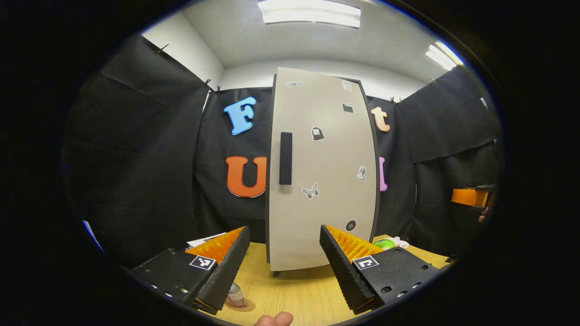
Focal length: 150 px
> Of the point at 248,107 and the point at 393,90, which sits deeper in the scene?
the point at 393,90
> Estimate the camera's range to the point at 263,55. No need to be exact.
62 inches
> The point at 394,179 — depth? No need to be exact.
36 inches
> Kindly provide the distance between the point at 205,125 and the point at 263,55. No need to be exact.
66 inches
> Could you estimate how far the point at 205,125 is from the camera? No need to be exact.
36 inches
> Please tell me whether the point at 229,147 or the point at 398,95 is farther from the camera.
the point at 398,95
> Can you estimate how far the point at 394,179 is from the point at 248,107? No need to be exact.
51 inches
